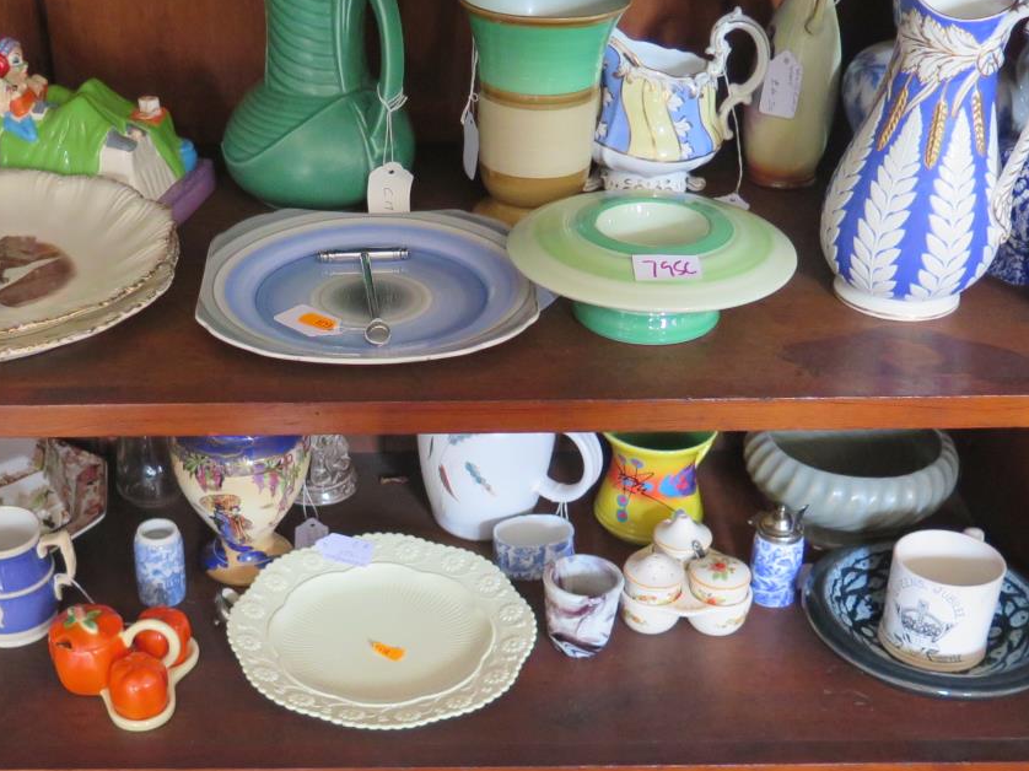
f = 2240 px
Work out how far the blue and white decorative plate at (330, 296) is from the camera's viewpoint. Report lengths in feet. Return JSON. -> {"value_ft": 5.1}
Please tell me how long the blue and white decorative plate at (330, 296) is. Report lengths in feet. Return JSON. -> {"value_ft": 0.8}
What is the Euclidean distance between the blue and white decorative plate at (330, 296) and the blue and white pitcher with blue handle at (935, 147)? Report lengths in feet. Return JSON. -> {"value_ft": 1.4}
